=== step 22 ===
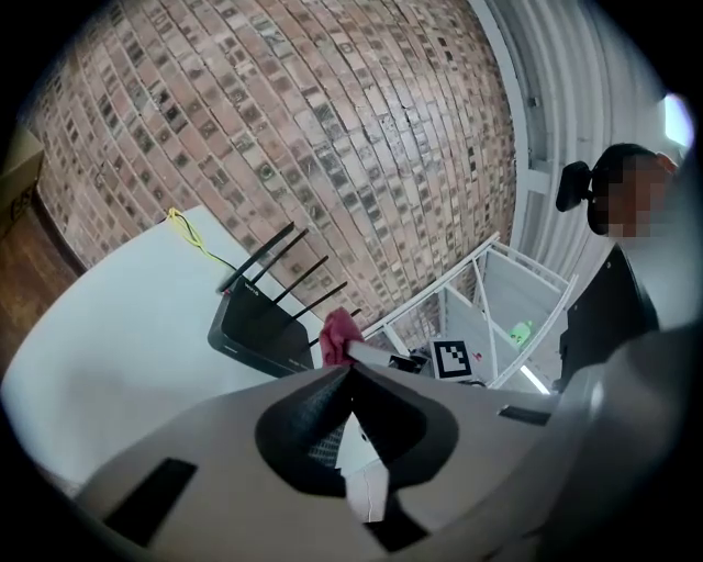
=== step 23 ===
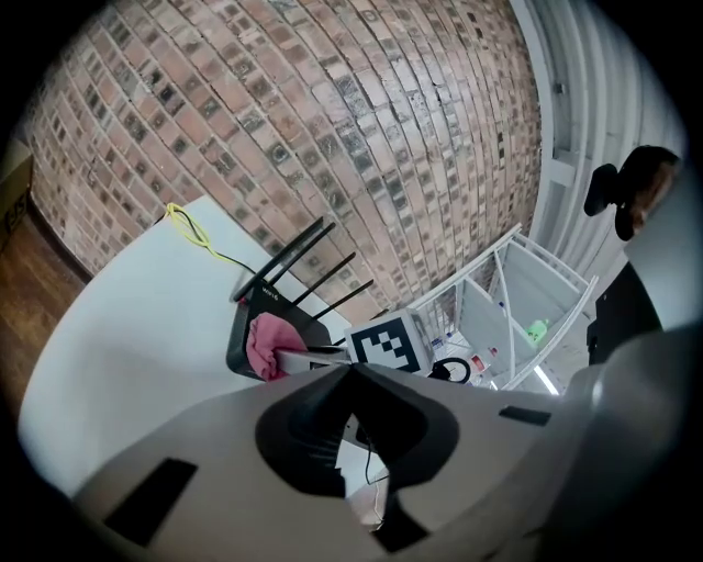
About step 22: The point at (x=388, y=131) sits 464 millimeters from the camera.
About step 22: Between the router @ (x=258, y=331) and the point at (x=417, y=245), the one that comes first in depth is the router @ (x=258, y=331).
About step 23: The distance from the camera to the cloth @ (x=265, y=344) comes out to 204 millimeters.
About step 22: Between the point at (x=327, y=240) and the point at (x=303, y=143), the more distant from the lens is the point at (x=327, y=240).
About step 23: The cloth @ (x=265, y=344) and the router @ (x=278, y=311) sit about 116 millimeters from each other.
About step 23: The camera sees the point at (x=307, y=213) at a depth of 474 millimeters.
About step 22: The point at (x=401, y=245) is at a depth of 755 millimeters.
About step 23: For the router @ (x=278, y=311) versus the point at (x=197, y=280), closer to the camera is the point at (x=197, y=280).
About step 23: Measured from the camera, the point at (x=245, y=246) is 406 millimeters away.
